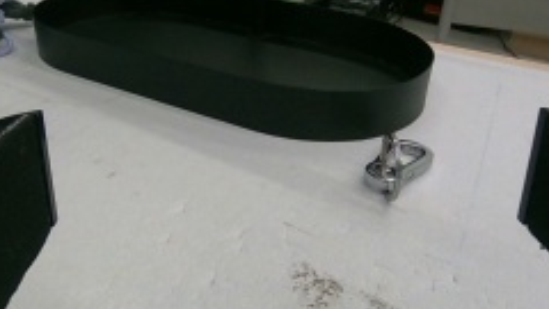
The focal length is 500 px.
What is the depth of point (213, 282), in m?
0.172
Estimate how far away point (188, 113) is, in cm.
28.7
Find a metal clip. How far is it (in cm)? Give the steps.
Location: (403, 161)
Edges: (380, 151), (412, 178)
Size in pixels = sqrt((412 - 380)^2 + (178 - 151)^2) = 42 px
Physical size: about 1.8 cm
Depth = focal length * physical size / size in pixels = 500 * 1.8 / 42 = 21.4 cm
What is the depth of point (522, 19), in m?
1.631
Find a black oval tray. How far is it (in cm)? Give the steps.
Location: (309, 72)
Edges: (34, 24), (423, 94)
Size in pixels = sqrt((423 - 34)^2 + (94 - 24)^2) = 395 px
Physical size: about 25.3 cm
Depth = focal length * physical size / size in pixels = 500 * 25.3 / 395 = 32.0 cm
